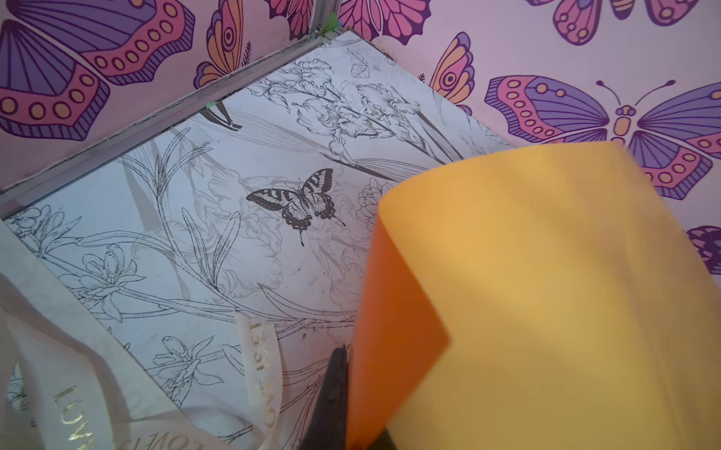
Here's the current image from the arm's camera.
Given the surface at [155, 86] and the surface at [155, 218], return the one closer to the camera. the surface at [155, 218]
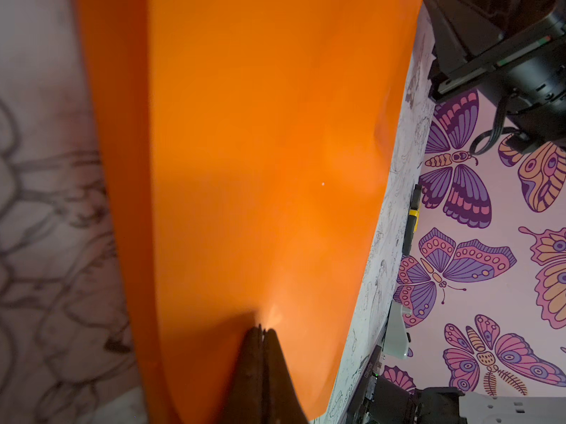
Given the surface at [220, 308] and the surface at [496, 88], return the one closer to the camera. the surface at [220, 308]
